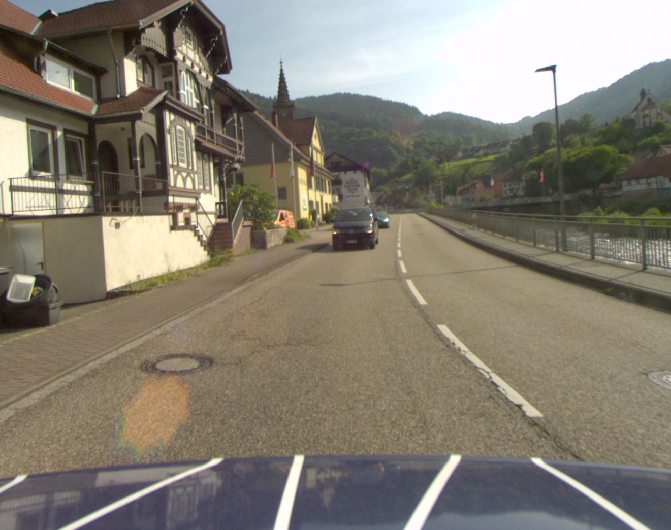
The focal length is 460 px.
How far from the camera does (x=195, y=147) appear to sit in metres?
16.6

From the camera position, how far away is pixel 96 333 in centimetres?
683

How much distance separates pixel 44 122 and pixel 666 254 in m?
15.2

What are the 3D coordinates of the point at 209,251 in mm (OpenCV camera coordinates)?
(-4408, -483, 15531)

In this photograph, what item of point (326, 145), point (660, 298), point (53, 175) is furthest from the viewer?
point (326, 145)

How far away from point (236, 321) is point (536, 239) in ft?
47.2

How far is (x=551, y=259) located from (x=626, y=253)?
3.65 meters

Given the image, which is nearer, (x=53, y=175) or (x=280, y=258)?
(x=53, y=175)

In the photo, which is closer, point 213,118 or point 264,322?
point 264,322

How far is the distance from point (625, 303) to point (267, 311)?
696cm

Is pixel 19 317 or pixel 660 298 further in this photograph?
pixel 660 298

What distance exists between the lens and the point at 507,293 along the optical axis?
11.0 metres

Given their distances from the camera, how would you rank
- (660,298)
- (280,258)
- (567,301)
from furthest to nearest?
(280,258), (567,301), (660,298)

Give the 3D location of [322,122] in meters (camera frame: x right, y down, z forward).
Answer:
(-1.94, -18.40, 58.27)

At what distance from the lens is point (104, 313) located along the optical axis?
857 cm

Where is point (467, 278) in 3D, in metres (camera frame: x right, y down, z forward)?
(3.52, 0.34, 13.10)

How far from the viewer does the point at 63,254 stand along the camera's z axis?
32.5ft

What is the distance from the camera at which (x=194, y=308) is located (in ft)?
28.3

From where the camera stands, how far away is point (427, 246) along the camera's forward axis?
23766mm

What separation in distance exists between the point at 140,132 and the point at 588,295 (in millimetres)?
12566

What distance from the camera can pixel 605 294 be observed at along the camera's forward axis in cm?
1026

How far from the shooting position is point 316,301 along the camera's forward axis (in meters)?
9.57

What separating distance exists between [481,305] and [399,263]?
7.53 metres
